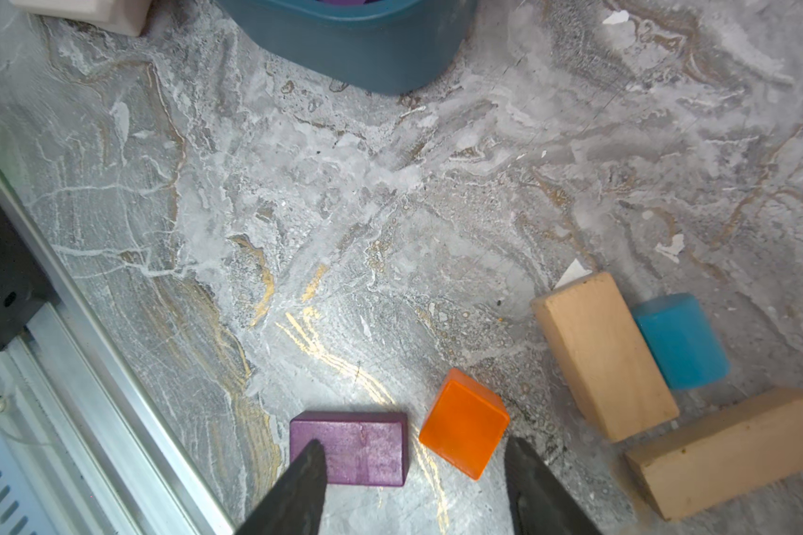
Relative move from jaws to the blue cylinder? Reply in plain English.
It needs 0.105 m to the right, 0.009 m up and 0.041 m forward.
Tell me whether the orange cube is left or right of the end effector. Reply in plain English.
Looks like right.
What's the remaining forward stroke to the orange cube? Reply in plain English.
I'd say 0.033 m.
